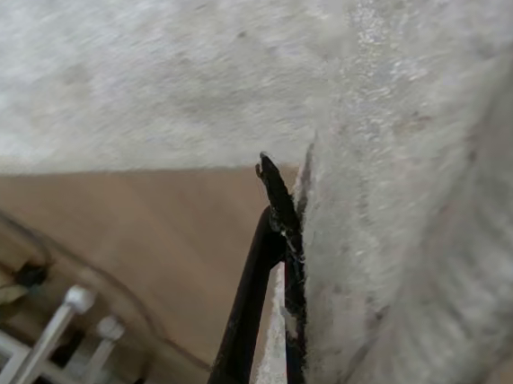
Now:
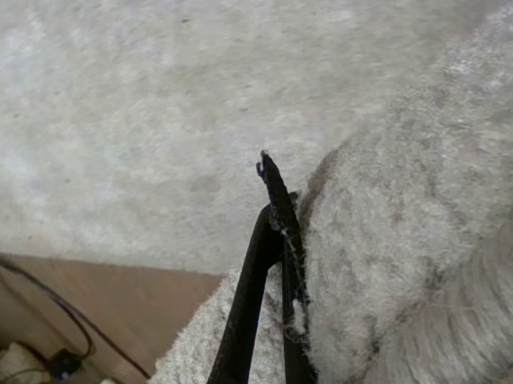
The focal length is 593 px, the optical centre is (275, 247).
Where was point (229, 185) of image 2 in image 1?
[101, 71]
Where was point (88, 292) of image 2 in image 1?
[23, 204]
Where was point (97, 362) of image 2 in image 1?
[62, 270]
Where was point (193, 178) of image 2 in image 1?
[64, 71]
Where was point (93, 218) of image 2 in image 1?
out of view
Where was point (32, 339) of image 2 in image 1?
out of view
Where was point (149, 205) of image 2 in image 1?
[35, 105]
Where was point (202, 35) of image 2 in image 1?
out of view
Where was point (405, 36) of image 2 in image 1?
out of view
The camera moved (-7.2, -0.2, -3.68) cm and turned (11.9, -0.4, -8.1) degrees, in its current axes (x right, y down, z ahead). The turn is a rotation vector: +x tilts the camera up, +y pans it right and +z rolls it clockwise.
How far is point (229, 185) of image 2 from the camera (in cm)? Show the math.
Same point in image 1: (101, 71)
Lens distortion: small
Without the rotation = (101, 71) rotated by (-11.9, 0.4, 8.1) degrees = (130, 178)
Parallax in x = 130 - 229 = -99 px
Pixels from centre = 130 - 275 = -145 px
Depth = (focal length × move right - pixels from centre × move ahead) / parallax = (593 × (-7.2) - (-145) × (-3.68)) / (-99) = (-4269.6 - 533.6) / (-99) = -4803.2 / (-99) = 48.5 cm
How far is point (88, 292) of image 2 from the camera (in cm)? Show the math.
Same point in image 1: (23, 204)
Lens distortion: small
Without the rotation = (23, 204) rotated by (-11.9, 0.4, 8.1) degrees = (28, 292)
Parallax in x = 28 - 88 = -60 px
Pixels from centre = 28 - 275 = -247 px
Depth = (focal length × move right - pixels from centre × move ahead) / parallax = (593 × (-7.2) - (-247) × (-3.68)) / (-60) = (-4269.6 - 908.96) / (-60) = -5178.56 / (-60) = 86.3 cm
